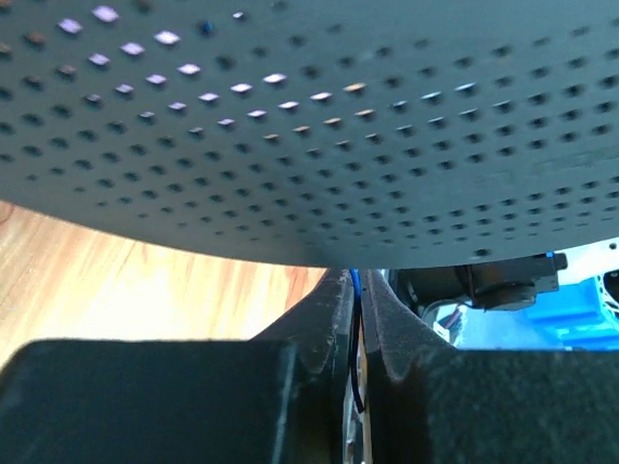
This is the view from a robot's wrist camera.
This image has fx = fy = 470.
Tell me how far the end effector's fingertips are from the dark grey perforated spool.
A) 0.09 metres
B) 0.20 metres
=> A
